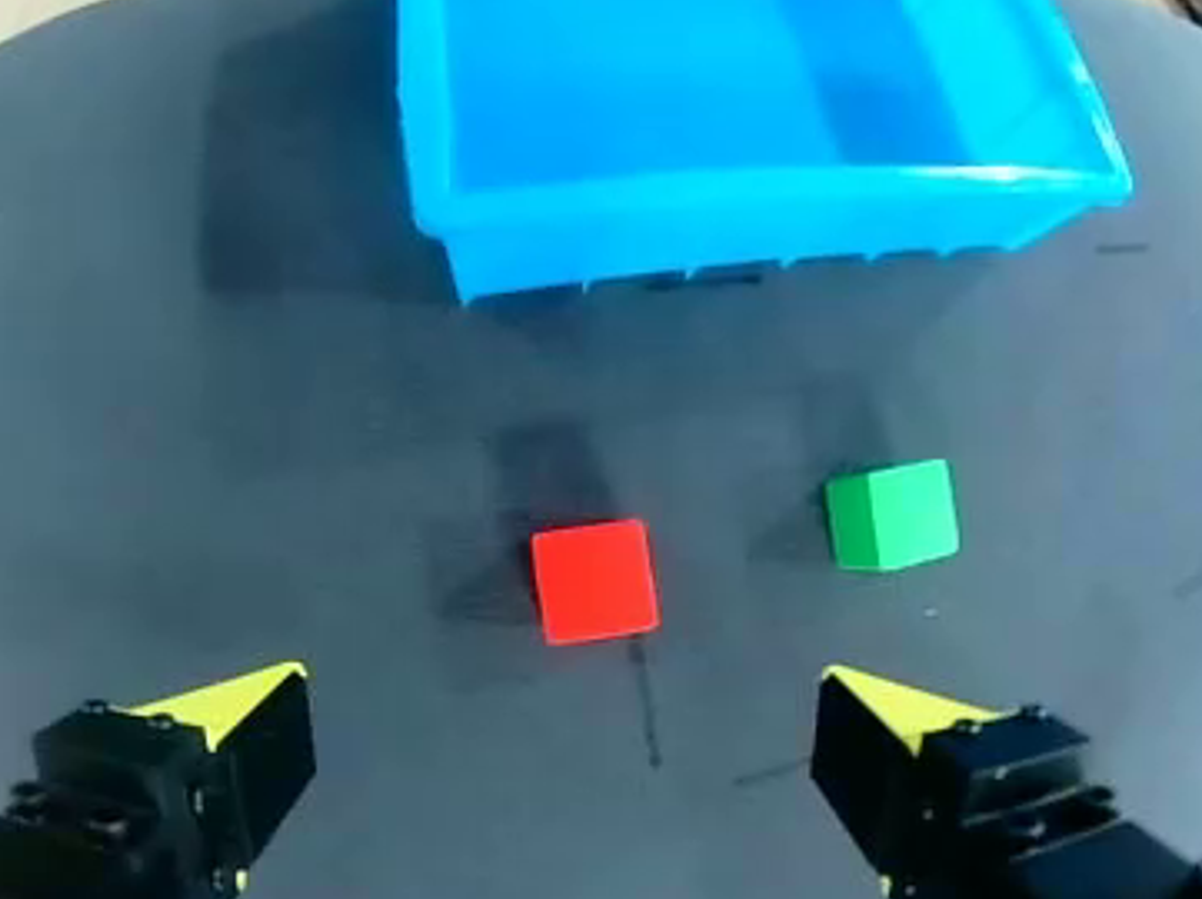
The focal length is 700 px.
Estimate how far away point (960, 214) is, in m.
0.186
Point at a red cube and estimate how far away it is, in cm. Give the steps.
Pixel: (597, 584)
Endpoints: (534, 591), (653, 574)
Apparent size = √((653 - 534)² + (591 - 574)²) = 120 px
True size ≈ 3.1 cm
Distance = focal length · true size / apparent size = 700 · 3.1 / 120 = 18.1 cm
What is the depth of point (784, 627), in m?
0.204
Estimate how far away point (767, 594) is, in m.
0.206
